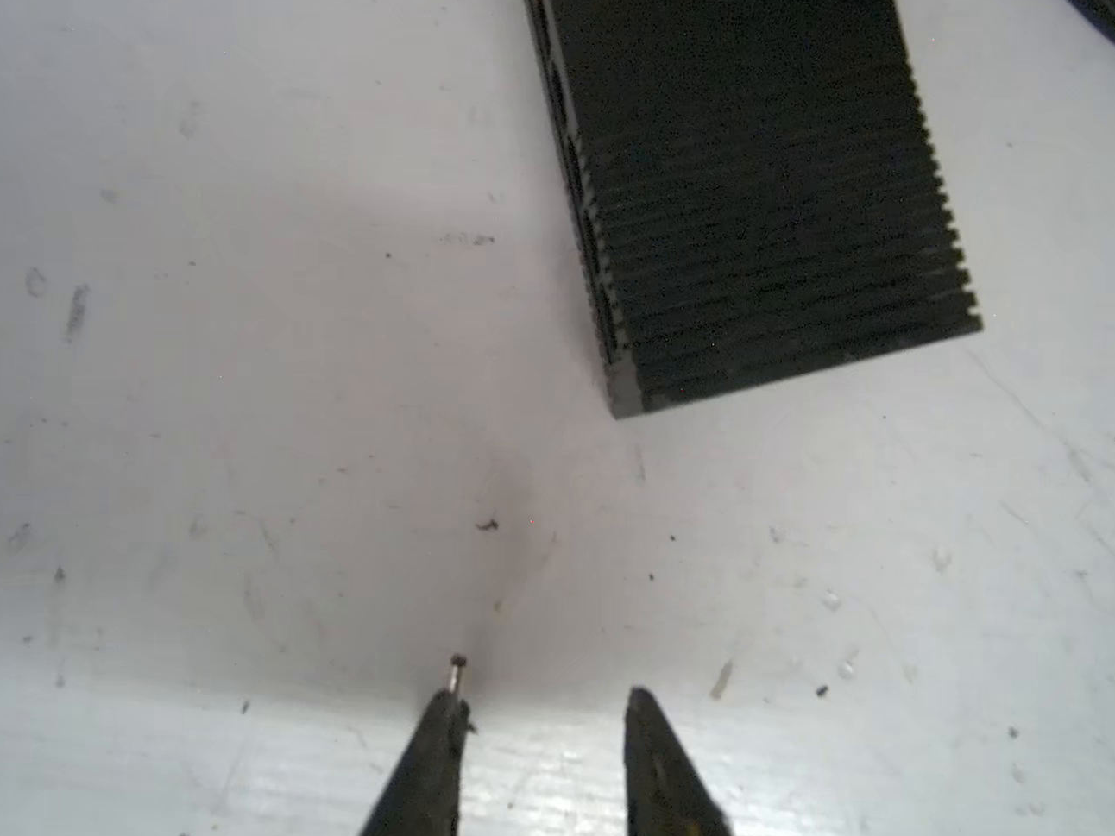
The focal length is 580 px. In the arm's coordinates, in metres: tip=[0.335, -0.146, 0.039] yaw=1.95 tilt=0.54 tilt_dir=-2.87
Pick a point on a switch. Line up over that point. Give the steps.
Switch: pixel (745, 147)
Going straight down, the gripper lands at: (521, 647)
Offset right in the image: about 0.040 m
Offset up in the image: about 0.092 m
Image right, in the arm's axes = (cos(yaw), sin(yaw)) = (cos(1.95), sin(1.95)) = (-0.370, 0.929)
Image up, in the arm's axes = (-sin(yaw), cos(yaw)) = (-0.929, -0.370)
Move = offset right * image right + offset up * image up = 0.040 * (-0.370, 0.929) + 0.092 * (-0.929, -0.370) = (-0.100, 0.003) m
New position = tip + move = (0.335, -0.146) + (-0.100, 0.003) = (0.235, -0.143) m
Distance to move = sqrt((-0.100)^2 + 0.003^2) = 0.100 m
Lined up before moving (within 0.02 m)? 0.100 >= 0.02, so no
